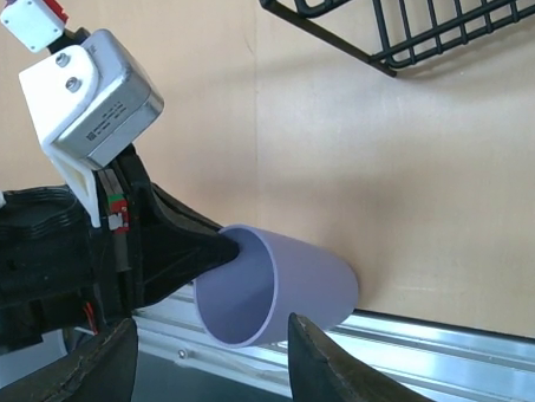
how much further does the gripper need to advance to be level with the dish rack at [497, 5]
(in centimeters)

18.3 centimeters.

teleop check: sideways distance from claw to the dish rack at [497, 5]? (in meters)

Right: 0.150 meters.

